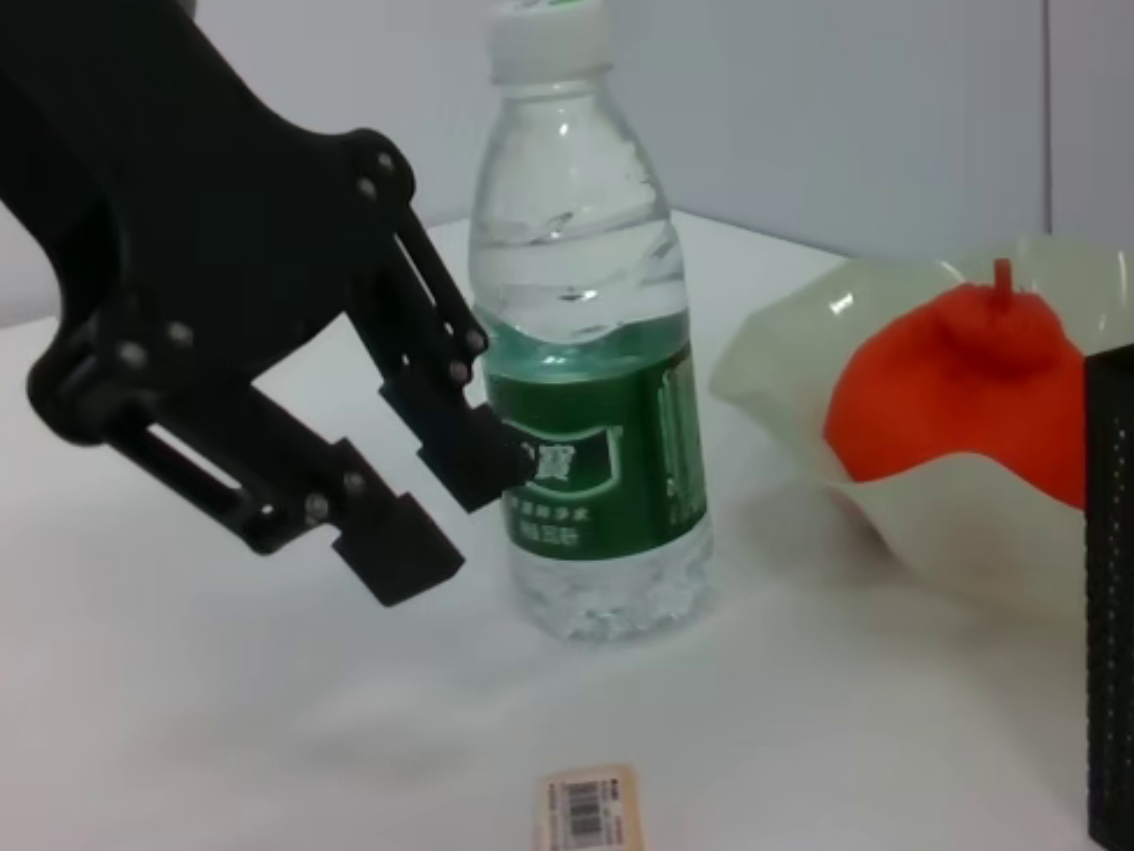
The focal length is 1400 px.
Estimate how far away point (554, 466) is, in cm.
38.5
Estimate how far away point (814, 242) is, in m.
0.769
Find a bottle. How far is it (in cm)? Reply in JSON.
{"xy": [586, 352], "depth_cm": 37.4}
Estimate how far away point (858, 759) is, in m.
0.343
